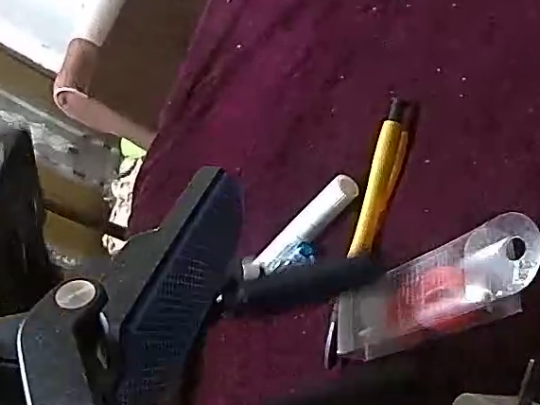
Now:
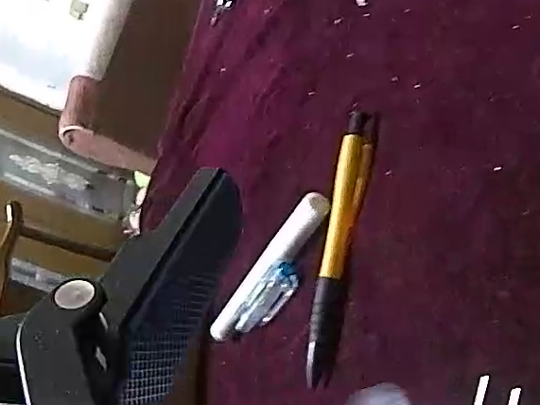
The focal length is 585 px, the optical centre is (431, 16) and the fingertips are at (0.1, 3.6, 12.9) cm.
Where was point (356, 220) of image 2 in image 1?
[390, 204]
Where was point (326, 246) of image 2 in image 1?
[357, 227]
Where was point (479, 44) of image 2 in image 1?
[528, 44]
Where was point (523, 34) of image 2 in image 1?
out of view
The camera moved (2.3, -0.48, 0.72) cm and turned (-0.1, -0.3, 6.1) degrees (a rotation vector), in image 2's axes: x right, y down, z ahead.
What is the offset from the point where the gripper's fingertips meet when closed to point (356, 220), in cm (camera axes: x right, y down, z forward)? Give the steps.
Match in image 1: (390, 204)
Lens distortion: small
With the camera's turn undone = (390, 204) rotated by (0.1, 0.3, -6.1) degrees = (413, 206)
Disparity in x = 413 - 356 = 57 px
Pixels from centre = 413 - 431 = -18 px
Depth = (focal length * move right - pixels from centre * move ahead) / disparity = (585 * 2.3 - (-18) * 0.72) / 57 = (1345.5 - (-12.96)) / 57 = 1358.46 / 57 = 23.8 cm
Right of the camera ~ -3.2 cm
Down from the camera ~ 8.8 cm
From the fingertips = (right, down, depth) - fingertips = (-3.2, 8.8, 23.8) - (0.1, 3.6, 12.9) = (-3.3, 5.2, 10.9) cm
If I closed now, would that point be between the fingertips? no
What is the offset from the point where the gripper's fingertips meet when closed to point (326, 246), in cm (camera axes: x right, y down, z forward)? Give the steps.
Match in image 1: (357, 227)
Lens distortion: large, but it has little effect on this depth
With the camera's turn undone = (357, 227) rotated by (0.1, 0.3, -6.1) degrees = (383, 232)
Disparity in x = 383 - 326 = 57 px
Pixels from centre = 383 - 431 = -48 px
Depth = (focal length * move right - pixels from centre * move ahead) / disparity = (585 * 2.3 - (-48) * 0.72) / 57 = (1345.5 - (-34.56)) / 57 = 1380.06 / 57 = 24.2 cm
Right of the camera ~ -4.6 cm
Down from the camera ~ 10.2 cm
From the fingertips = (right, down, depth) - fingertips = (-4.6, 10.2, 24.2) - (0.1, 3.6, 12.9) = (-4.7, 6.6, 11.3) cm
If I closed now, would that point be between the fingertips? no
